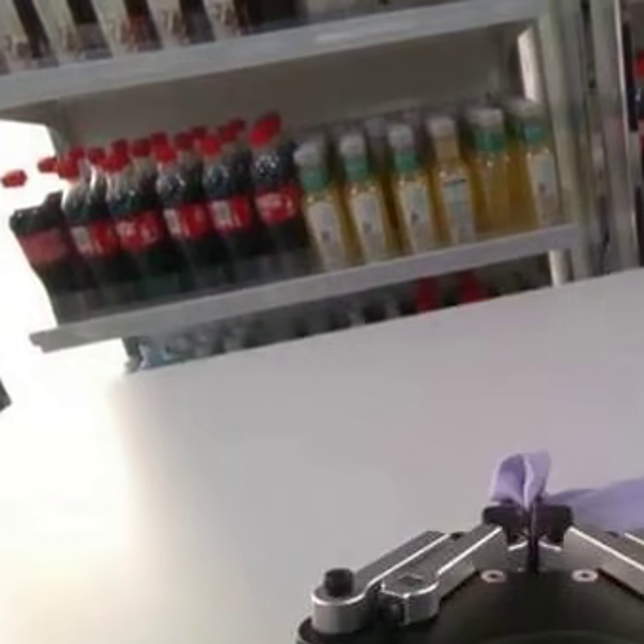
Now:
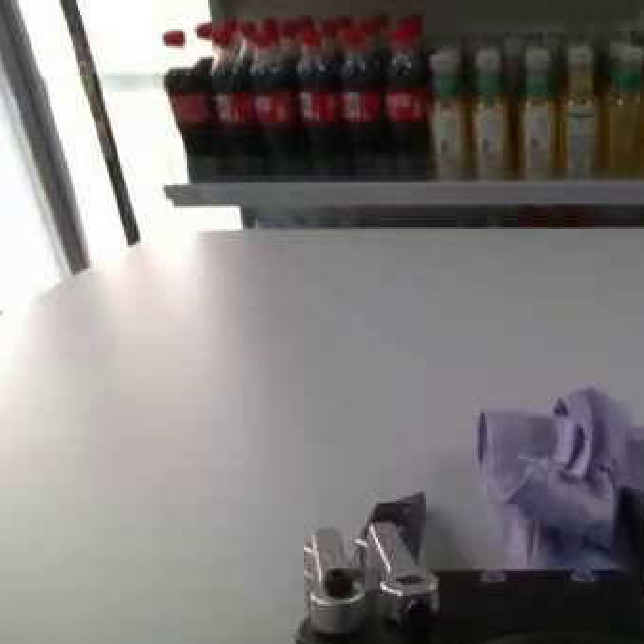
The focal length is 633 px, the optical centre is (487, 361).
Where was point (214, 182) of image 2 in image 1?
[86, 318]
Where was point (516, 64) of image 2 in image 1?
[382, 144]
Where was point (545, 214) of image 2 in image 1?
[440, 282]
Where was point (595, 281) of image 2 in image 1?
[509, 354]
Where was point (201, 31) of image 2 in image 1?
[44, 166]
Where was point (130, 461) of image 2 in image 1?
out of view
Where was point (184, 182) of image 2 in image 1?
[51, 326]
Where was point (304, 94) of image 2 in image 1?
[168, 212]
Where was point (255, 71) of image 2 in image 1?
[110, 197]
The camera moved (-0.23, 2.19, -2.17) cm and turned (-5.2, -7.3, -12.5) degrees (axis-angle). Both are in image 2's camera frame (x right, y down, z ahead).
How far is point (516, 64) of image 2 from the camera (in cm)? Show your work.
Same point in image 1: (382, 144)
Lens distortion: small
Corrected for the turn = (382, 144) rotated by (5.2, 7.3, 12.5) degrees = (518, 71)
Disparity in y = 71 − 64 = 7 px, too small to triangulate
Estimated depth ≈ 101.6 cm
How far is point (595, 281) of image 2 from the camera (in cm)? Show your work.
Same point in image 1: (509, 354)
Lens distortion: small
Corrected for the turn = (509, 354) rotated by (5.2, 7.3, 12.5) degrees = (598, 310)
Disparity in y = 310 − 281 = 29 px
Pixels from centre = 310 − 361 = -51 px
Depth = (focal length × move down − pixels from centre × move ahead) ÷ disparity = (633 × 2.19 − (-51) × (-2.17)) ÷ 29 = (1386.27 − 110.67) ÷ 29 = 1275.6 ÷ 29 = 44.0 cm
